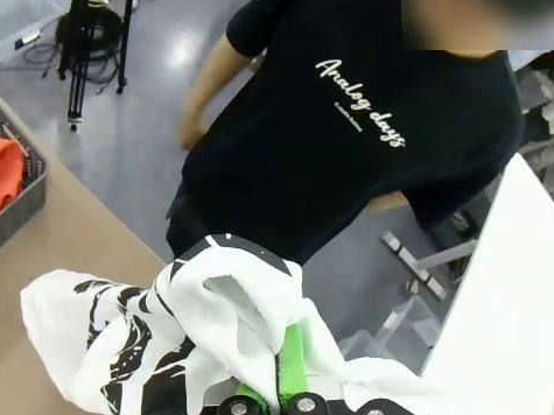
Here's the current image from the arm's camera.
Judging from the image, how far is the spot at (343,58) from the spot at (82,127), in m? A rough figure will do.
approximately 1.52 m
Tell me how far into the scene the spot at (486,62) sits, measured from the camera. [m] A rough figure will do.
approximately 0.43 m
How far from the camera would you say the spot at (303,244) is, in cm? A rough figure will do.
approximately 74 cm
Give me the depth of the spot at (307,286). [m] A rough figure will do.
approximately 1.86 m
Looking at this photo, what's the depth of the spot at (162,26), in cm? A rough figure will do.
approximately 213 cm
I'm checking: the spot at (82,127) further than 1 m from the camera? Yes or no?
yes
